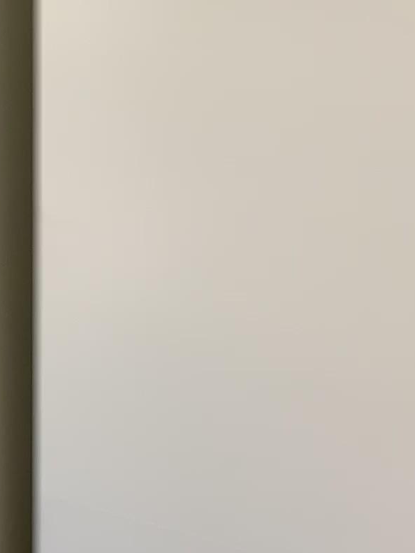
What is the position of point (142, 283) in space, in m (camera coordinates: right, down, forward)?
(-0.10, 0.01, 1.81)

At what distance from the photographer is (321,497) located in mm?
1790

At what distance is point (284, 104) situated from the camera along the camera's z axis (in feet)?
5.40

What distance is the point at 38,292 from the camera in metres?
1.92

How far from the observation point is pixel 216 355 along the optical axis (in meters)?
1.80

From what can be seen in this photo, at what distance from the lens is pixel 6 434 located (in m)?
2.16

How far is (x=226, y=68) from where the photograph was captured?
1663mm

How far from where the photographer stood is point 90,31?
1.73 metres

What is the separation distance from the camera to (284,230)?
170 cm

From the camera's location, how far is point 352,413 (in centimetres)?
173
